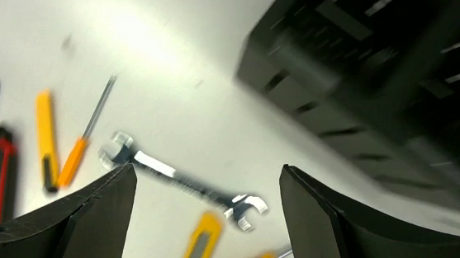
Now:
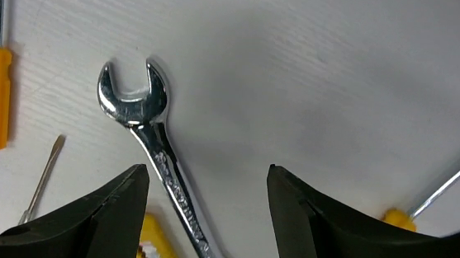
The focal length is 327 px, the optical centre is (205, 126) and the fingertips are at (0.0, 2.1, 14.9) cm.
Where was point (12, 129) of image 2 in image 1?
[73, 178]
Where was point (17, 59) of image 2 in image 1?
[89, 144]
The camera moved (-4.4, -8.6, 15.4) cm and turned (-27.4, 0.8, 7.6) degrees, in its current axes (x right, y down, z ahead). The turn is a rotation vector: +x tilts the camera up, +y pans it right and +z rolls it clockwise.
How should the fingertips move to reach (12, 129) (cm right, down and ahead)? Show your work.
Same point in image 1: (73, 178)
Lens distortion: small
Corrected for the turn = (73, 178) rotated by (27.4, -0.8, -7.6) degrees = (61, 36)
Disparity in y = 36 − 129 = -93 px
Pixels from centre = 36 − 126 = -90 px
Depth = (focal length × move down − pixels from centre × move ahead) ÷ disparity = (327 × (-8.6) − (-90) × 15.4) ÷ (-93) = (-2812.2 − (-1386)) ÷ (-93) = -1426.2 ÷ (-93) = 15.3 cm
Right of the camera ≈ -9.2 cm
Down from the camera ≈ 0.1 cm
Offset = (right, down, depth) − fingertips = (-9.2, 0.1, 15.3) − (0.0, 2.1, 14.9) = (-9.2, -2.0, 0.4) cm
Is that point where the fingertips would close? no
